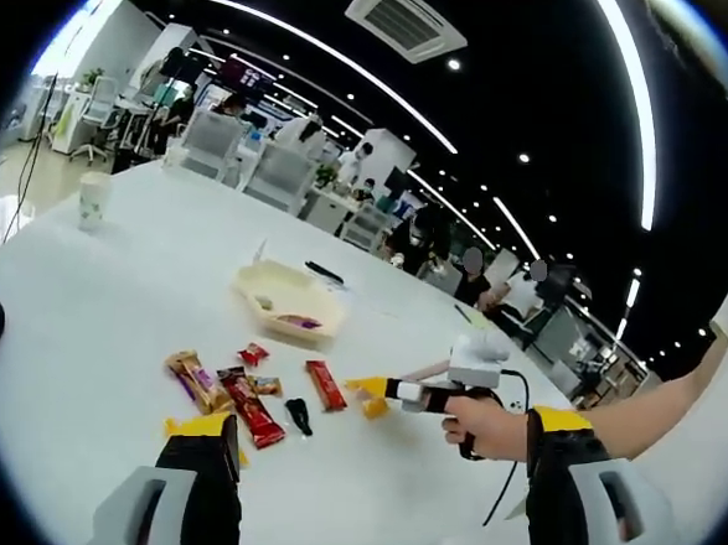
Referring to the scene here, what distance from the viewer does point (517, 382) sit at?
875 millimetres

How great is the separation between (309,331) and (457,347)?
0.217 meters

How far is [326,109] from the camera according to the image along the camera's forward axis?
5.322m

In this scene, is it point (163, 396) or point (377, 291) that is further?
point (377, 291)

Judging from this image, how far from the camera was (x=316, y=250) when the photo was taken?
85.9cm

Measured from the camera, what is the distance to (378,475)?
0.783 ft

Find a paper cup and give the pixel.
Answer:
[93,198]

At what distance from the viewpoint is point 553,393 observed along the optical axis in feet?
3.556

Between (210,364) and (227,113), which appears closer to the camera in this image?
(210,364)

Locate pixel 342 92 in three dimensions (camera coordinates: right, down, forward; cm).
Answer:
(-49.9, -386.1, 464.6)

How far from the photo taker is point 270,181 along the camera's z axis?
1754 mm

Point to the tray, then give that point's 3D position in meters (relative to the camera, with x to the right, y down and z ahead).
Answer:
(289, 305), at (-0.136, 0.058, 0.464)

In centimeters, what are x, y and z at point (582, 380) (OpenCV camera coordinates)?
(423.5, 203.2, 345.8)

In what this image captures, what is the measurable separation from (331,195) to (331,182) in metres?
0.272

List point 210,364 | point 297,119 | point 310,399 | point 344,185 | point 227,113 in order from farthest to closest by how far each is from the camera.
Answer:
point 344,185
point 297,119
point 227,113
point 310,399
point 210,364

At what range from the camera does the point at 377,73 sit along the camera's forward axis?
3087 millimetres

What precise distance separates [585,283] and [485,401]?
6401 mm

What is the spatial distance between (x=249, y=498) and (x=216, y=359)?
0.549 feet

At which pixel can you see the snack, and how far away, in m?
(371, 394), 0.336 m

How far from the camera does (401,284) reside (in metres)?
1.133
